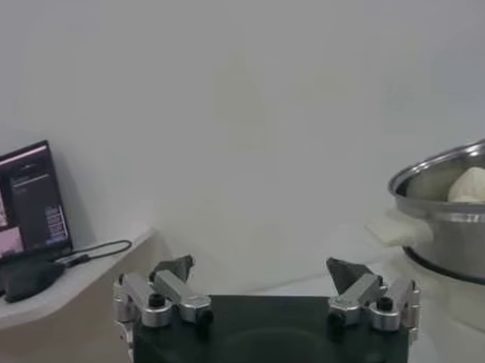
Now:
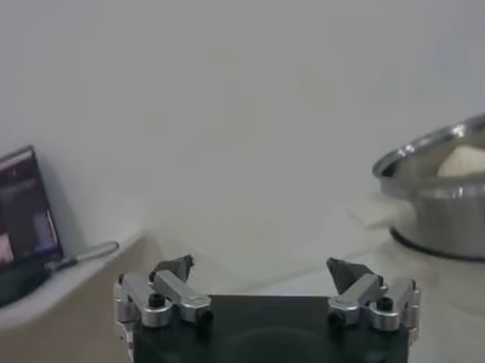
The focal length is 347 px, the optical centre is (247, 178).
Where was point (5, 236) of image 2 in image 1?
[16, 228]
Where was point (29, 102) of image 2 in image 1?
[45, 97]
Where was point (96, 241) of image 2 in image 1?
[107, 238]
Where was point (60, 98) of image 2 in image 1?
[76, 95]
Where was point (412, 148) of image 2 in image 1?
[426, 165]
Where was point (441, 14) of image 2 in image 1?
[457, 31]
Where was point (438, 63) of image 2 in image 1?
[451, 79]
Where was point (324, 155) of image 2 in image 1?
[334, 163]
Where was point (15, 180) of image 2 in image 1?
[28, 174]
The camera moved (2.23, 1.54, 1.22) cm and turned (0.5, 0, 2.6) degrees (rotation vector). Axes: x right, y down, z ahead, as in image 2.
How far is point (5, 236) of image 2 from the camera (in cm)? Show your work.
Same point in image 1: (16, 228)
Lens distortion: small
Without the rotation = (16, 228) rotated by (-0.5, 0, -2.6) degrees = (18, 242)
Disparity in x = 18 - 5 = 13 px
Pixels from centre = 18 - 247 = -229 px
Depth = (focal length * move right - pixels from centre * move ahead) / disparity = (347 * 2.23 - (-229) * 1.22) / 13 = (773.81 - (-279.38)) / 13 = 1053.19 / 13 = 81.0 cm
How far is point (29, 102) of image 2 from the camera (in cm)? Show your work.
Same point in image 1: (45, 97)
Lens distortion: small
Without the rotation = (45, 97) rotated by (-0.5, 0, -2.6) degrees = (42, 109)
Disparity in x = 42 - 29 = 13 px
Pixels from centre = 42 - 247 = -205 px
Depth = (focal length * move right - pixels from centre * move ahead) / disparity = (347 * 2.23 - (-205) * 1.22) / 13 = (773.81 - (-250.1)) / 13 = 1023.91 / 13 = 78.8 cm
